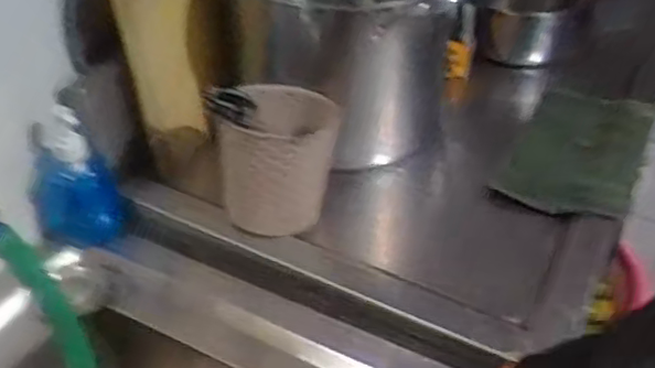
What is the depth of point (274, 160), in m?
0.769
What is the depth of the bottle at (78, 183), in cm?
81.8
